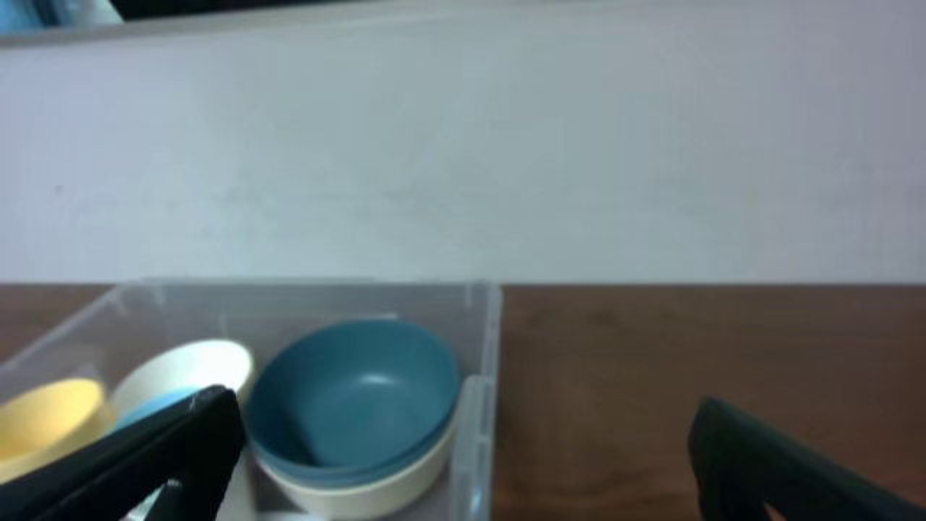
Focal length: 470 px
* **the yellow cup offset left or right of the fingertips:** 285 millimeters to the left
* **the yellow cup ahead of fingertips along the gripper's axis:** 177 millimeters
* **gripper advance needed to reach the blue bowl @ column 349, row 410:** 265 millimeters
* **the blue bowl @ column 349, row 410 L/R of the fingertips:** Left
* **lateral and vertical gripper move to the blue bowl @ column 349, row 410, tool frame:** 103 millimeters to the left; 237 millimeters down
